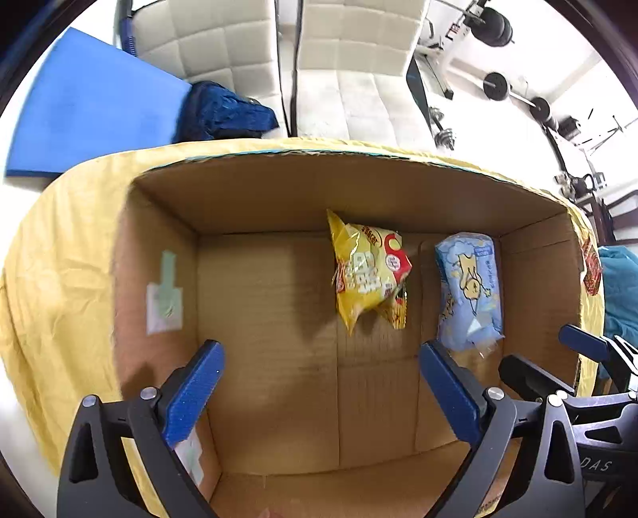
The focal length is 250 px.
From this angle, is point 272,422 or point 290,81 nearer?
point 272,422

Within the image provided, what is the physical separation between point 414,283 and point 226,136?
54.7cm

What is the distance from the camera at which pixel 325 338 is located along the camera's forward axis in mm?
205

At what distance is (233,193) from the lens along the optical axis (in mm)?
138

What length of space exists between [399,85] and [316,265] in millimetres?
835

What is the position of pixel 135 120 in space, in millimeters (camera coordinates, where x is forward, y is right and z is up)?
(329, -388, 315)

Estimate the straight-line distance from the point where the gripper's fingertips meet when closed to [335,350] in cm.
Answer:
8.3

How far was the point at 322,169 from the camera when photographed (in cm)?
12.4

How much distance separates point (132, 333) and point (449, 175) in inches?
8.06

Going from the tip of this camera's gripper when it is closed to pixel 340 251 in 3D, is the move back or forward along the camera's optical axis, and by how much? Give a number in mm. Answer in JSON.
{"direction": "forward", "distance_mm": 29}

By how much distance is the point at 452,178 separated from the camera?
12.8 cm

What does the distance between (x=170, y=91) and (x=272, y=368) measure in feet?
2.095

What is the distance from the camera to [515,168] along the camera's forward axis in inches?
47.68

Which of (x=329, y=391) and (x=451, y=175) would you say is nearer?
(x=451, y=175)

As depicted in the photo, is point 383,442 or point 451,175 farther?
point 383,442

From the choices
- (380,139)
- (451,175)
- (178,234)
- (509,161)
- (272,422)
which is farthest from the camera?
(509,161)

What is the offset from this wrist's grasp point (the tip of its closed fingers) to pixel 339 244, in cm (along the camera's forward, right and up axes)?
(3.0, 1.3, 5.2)

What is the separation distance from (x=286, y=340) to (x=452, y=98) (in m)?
1.918

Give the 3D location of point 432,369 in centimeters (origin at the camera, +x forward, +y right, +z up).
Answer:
(9.7, 5.1, -4.5)

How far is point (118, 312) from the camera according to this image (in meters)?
0.091

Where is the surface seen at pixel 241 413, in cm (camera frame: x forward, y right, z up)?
(18.8, -7.3, -13.0)

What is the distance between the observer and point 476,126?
1.217 m

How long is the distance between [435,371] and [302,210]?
0.437ft

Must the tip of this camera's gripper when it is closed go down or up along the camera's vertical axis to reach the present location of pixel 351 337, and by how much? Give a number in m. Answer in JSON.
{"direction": "down", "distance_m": 0.024}

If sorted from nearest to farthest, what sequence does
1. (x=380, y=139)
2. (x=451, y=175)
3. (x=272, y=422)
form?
(x=451, y=175)
(x=272, y=422)
(x=380, y=139)

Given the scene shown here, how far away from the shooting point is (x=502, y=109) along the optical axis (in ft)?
4.348

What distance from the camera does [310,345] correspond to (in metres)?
0.203
